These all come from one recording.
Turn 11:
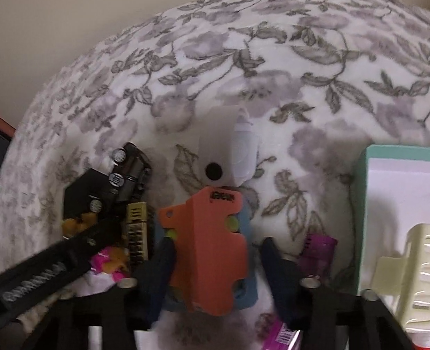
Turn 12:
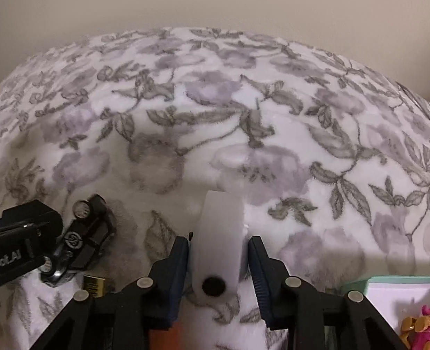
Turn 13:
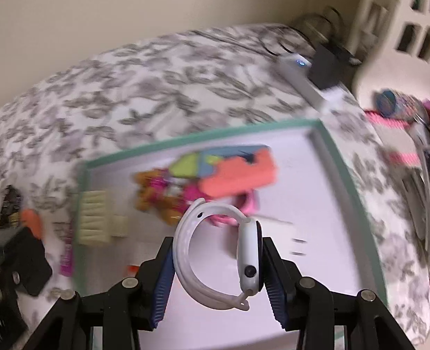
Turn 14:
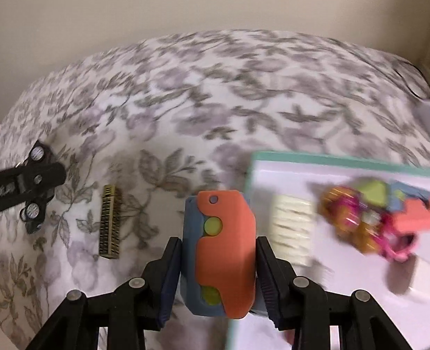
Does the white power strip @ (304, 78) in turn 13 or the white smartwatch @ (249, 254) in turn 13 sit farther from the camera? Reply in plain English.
Checking the white power strip @ (304, 78) in turn 13 against the white smartwatch @ (249, 254) in turn 13, the farther from the camera turns out to be the white power strip.
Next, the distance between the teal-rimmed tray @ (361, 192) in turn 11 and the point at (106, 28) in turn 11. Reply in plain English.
The point at (106, 28) in turn 11 lies at a distance from the teal-rimmed tray @ (361, 192) in turn 11 of about 58 centimetres.
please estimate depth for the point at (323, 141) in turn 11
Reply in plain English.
The range from the camera to the point at (323, 141) in turn 11 is 14 centimetres.
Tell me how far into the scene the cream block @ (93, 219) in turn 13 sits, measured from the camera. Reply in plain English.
Seen from the camera, the cream block @ (93, 219) in turn 13 lies at a depth of 17 centimetres.
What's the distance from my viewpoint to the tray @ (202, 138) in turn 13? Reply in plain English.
The tray @ (202, 138) in turn 13 sits 23 centimetres from the camera.
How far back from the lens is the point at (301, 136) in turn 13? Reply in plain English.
Relative to the camera, the point at (301, 136) in turn 13 sits at a depth of 25 centimetres.
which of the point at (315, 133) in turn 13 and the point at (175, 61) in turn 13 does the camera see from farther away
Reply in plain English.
Of the point at (315, 133) in turn 13 and the point at (175, 61) in turn 13, the one farther from the camera is the point at (175, 61) in turn 13.
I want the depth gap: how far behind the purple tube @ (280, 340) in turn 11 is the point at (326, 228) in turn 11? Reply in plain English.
The range offset of the point at (326, 228) in turn 11 beyond the purple tube @ (280, 340) in turn 11 is 3 centimetres.
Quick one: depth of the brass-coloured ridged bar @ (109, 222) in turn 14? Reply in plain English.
The distance between the lens and the brass-coloured ridged bar @ (109, 222) in turn 14 is 19 centimetres.
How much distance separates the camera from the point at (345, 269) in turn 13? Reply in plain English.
The point at (345, 269) in turn 13 is at a depth of 17 centimetres.
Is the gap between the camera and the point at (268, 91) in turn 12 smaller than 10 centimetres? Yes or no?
No.
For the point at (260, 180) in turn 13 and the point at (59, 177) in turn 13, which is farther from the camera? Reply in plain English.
Between the point at (260, 180) in turn 13 and the point at (59, 177) in turn 13, the object deeper in the scene is the point at (59, 177) in turn 13.
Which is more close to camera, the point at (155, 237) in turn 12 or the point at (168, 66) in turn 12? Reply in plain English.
Out of the point at (155, 237) in turn 12 and the point at (168, 66) in turn 12, closest to the camera is the point at (155, 237) in turn 12.
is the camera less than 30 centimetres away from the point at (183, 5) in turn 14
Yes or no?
No.
